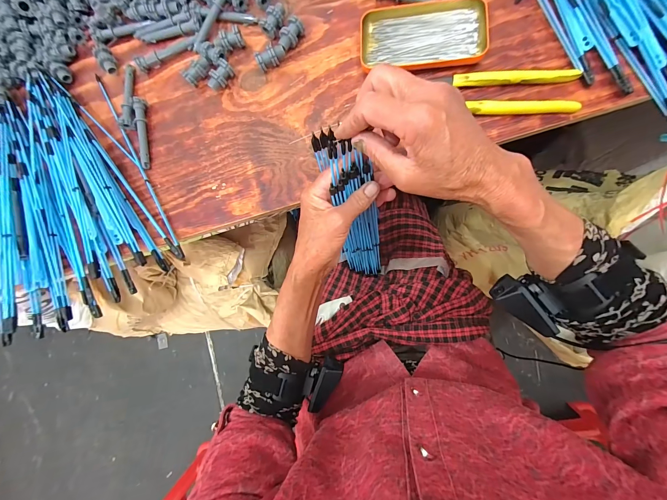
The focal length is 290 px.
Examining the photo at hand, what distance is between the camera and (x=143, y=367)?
126.3 centimetres

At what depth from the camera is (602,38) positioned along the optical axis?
325 mm

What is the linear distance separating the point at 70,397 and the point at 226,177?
1612 millimetres

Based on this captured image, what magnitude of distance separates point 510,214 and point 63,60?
0.639 meters

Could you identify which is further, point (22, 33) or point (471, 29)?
point (22, 33)

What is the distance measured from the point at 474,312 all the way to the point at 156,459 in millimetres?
1526

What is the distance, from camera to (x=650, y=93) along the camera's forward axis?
1.050 feet

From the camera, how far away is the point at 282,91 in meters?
0.392

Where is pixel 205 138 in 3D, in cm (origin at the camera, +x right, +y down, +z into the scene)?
(-17.6, -15.3, 40.4)

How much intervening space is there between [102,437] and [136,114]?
149.9 cm

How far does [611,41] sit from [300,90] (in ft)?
1.181

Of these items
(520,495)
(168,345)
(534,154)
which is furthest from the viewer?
(168,345)

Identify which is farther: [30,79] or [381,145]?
[30,79]

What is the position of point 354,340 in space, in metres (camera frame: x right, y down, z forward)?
(0.034, 0.148, 0.483)

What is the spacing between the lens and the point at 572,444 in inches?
8.70

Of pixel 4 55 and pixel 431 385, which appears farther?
pixel 4 55

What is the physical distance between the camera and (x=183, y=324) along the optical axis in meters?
0.997

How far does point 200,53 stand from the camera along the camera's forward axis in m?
0.399

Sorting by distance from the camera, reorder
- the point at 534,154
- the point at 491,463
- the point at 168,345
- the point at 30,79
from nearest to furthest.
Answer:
the point at 491,463, the point at 30,79, the point at 534,154, the point at 168,345

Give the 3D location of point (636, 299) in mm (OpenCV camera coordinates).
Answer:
(242, 40, 235)

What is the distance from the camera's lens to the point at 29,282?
0.410m

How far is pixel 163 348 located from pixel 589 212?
1.448 metres

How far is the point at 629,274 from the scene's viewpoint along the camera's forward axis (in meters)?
0.242
